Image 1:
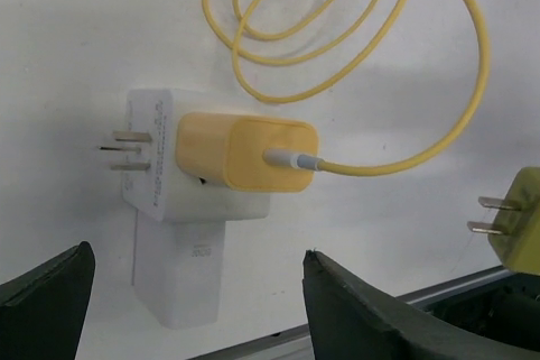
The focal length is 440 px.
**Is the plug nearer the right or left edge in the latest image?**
Right.

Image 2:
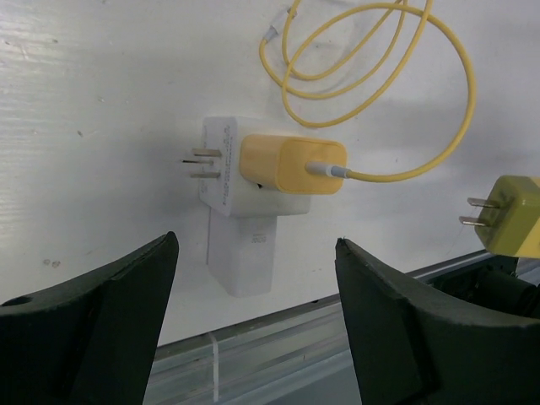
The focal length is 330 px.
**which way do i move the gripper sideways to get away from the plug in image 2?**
Left.

